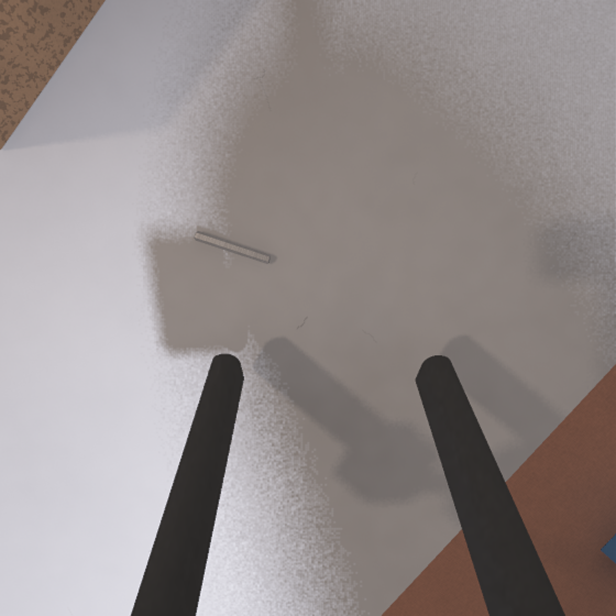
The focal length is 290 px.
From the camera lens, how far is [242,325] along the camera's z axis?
0.498 ft

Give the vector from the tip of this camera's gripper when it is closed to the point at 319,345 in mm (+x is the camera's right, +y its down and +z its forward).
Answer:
(-4, -8, 23)

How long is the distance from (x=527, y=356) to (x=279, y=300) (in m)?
0.145

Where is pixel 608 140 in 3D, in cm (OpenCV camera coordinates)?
(16.1, -9.0, 15.3)

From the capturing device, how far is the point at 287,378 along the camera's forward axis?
15.7cm

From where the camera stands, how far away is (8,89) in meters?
0.122

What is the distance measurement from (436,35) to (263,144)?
101mm

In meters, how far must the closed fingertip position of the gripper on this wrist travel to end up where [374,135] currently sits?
0.119

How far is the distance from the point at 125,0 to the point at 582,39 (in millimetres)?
226

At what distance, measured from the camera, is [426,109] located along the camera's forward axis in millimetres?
146

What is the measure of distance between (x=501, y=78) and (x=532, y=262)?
96mm

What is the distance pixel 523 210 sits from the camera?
155 mm

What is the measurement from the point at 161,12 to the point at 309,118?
8.2cm

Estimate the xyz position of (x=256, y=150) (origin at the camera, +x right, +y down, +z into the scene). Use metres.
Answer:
(-0.026, -0.079, 0.143)

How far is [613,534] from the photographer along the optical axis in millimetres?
1220

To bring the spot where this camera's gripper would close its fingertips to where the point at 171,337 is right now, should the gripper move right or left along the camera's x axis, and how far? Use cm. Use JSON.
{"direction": "left", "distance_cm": 8.2}

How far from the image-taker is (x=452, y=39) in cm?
14.3

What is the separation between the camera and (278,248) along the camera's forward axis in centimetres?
14.9

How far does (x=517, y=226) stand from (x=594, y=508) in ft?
5.742

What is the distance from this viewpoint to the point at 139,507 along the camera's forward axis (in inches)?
6.27

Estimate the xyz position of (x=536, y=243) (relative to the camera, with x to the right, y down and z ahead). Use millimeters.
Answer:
(125, -35, 157)
